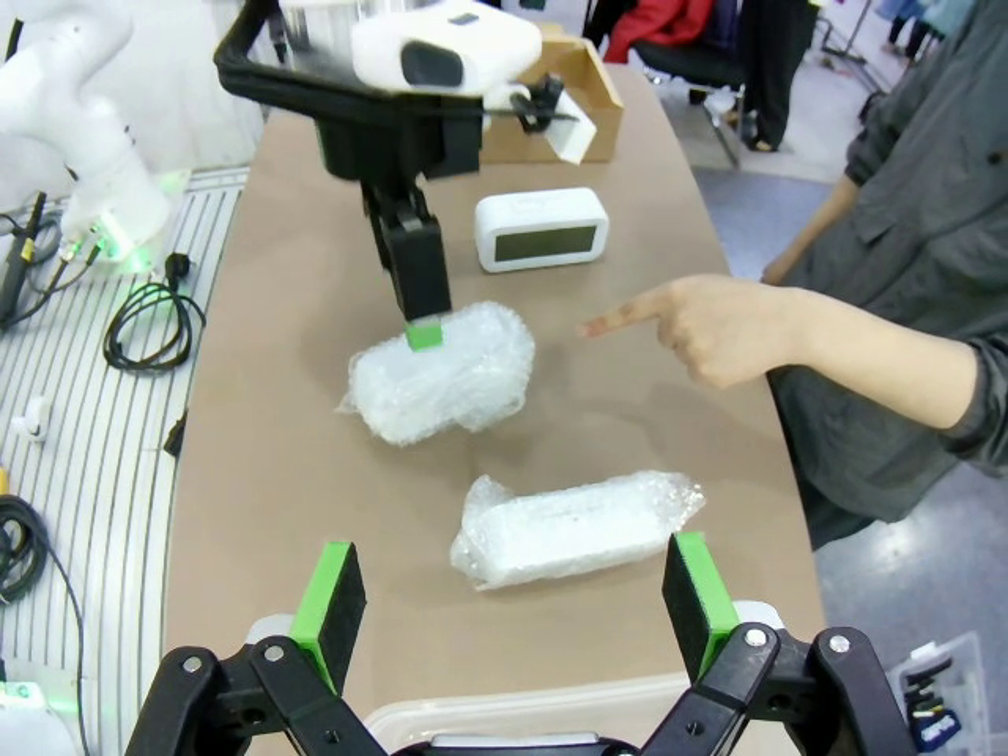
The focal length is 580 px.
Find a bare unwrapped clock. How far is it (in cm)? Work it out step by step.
Location: (544, 229)
Endpoints: (474, 237), (608, 220)
Apparent size = √((608 − 474)² + (237 − 220)²) = 135 px
True size ≈ 14.1 cm
Distance from the camera = focal length × true size / apparent size = 580 × 14.1 / 135 = 60.6 cm
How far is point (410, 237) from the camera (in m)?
0.281
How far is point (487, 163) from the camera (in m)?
0.703
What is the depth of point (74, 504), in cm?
58.3
